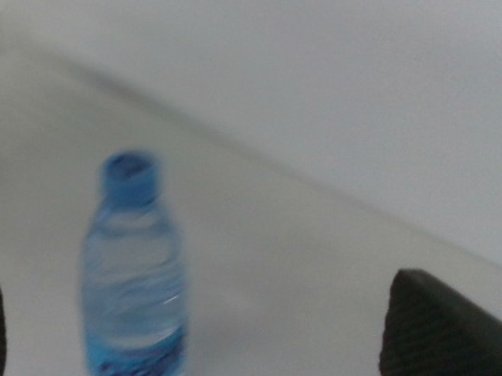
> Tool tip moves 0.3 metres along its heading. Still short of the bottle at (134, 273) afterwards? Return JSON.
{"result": false}
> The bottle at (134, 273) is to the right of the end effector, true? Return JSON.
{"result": false}
